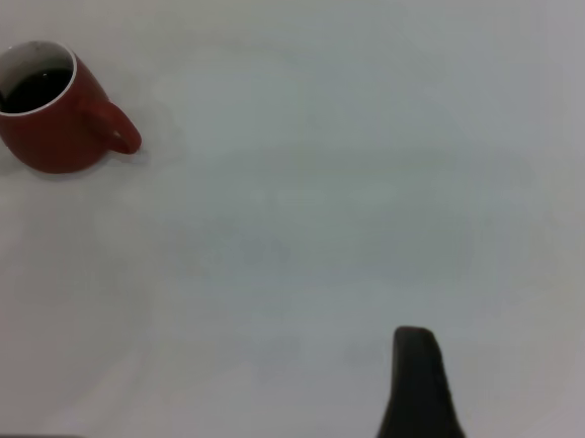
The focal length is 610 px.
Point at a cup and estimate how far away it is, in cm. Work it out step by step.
Position in the image: (44, 140)
Endpoints: (10, 150), (96, 80)
Span in pixels = √((96 − 10)² + (150 − 80)²) = 111 px
Physical span ≈ 9.7 cm
Depth = focal length × physical span / span in pixels = 610 × 9.7 / 111 = 53.3 cm
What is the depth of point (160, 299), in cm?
50.6
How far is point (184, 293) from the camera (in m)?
0.51
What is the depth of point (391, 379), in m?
0.10
